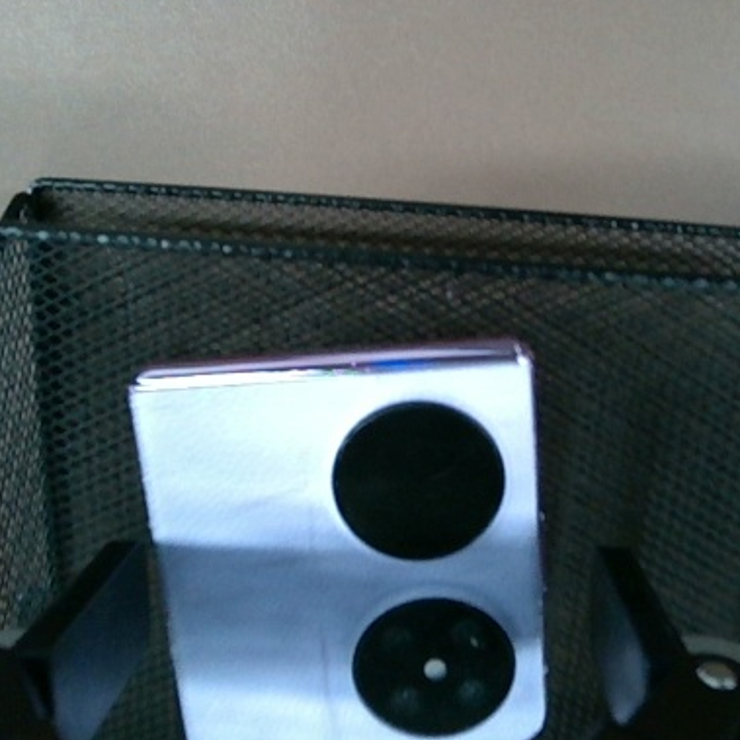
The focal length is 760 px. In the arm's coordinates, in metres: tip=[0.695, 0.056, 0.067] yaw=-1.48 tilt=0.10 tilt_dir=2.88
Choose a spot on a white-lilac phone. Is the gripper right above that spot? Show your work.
White-lilac phone: pixel (342, 571)
Spot straight below the gripper: (377, 565)
Offset right in the picture ~ -0.005 m
Offset up in the picture ~ 0.011 m
Picture right, in the arm's axes = (cos(yaw), sin(yaw)) = (cos(-1.48), sin(-1.48)) = (0.091, -0.996)
Picture up, in the arm's axes = (-sin(yaw), cos(yaw)) = (0.996, 0.091)
Move = offset right * picture right + offset up * picture up = -0.005 * (0.091, -0.996) + 0.011 * (0.996, 0.091) = (0.011, 0.006) m
Target = tip + move = (0.695, 0.056) + (0.011, 0.006) = (0.706, 0.062) m
Length of the move = sqrt(0.011**2 + 0.006**2) = 0.013 m
Lined up (within 0.02 m)? 0.013 < 0.02, so yes
